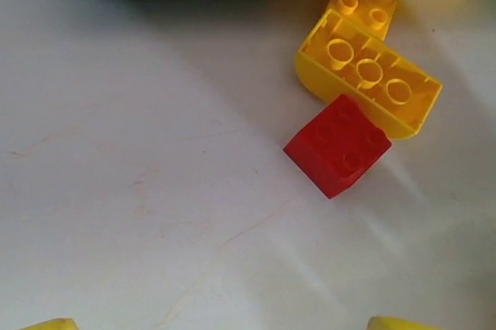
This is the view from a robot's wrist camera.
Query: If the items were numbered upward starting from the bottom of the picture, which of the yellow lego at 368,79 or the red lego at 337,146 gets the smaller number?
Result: The red lego.
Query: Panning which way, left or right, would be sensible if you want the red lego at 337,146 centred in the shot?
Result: Right.
